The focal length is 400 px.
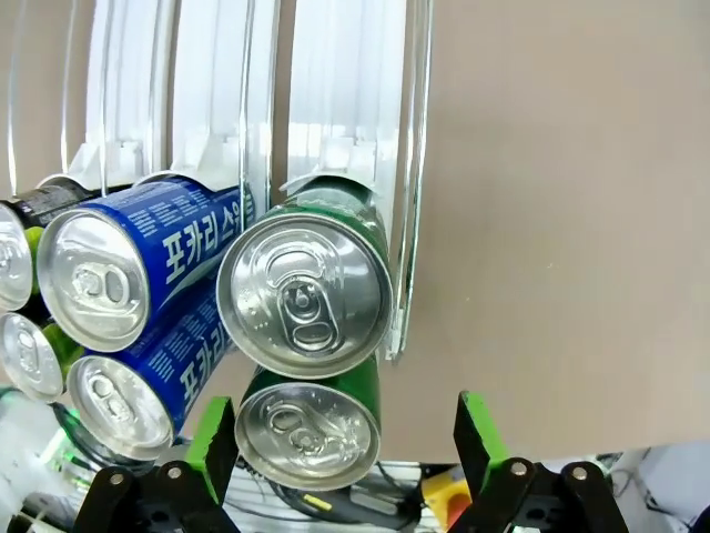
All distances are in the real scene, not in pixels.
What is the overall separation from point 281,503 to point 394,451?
1.116 feet

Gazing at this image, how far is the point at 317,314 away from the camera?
115 mm

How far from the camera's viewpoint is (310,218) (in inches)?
4.26

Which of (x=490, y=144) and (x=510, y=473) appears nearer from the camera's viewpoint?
(x=510, y=473)

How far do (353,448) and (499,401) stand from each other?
0.20 meters

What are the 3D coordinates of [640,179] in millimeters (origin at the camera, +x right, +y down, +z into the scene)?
(202, -68, 230)

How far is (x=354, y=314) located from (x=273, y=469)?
2.73 inches

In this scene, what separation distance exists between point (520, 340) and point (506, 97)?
16.8 centimetres

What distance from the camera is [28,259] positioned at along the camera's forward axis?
0.13m

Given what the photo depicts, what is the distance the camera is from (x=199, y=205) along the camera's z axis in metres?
0.17

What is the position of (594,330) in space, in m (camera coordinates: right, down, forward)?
(0.182, 0.041, 0.269)

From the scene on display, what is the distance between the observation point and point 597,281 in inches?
10.10

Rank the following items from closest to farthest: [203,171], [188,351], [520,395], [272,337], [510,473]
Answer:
[510,473] → [272,337] → [188,351] → [203,171] → [520,395]

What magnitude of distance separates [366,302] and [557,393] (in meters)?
0.25

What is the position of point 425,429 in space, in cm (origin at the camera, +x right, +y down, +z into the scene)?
(5.6, 12.2, 30.3)

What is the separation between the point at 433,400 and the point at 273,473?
0.600 feet

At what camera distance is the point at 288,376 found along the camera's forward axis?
12.5cm

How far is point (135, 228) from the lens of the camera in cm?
11.8

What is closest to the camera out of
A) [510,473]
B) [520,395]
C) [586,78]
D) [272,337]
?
[510,473]

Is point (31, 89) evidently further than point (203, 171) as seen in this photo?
Yes

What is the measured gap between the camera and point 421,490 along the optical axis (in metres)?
0.51

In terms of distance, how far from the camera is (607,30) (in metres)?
0.20

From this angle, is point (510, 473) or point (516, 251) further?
point (516, 251)
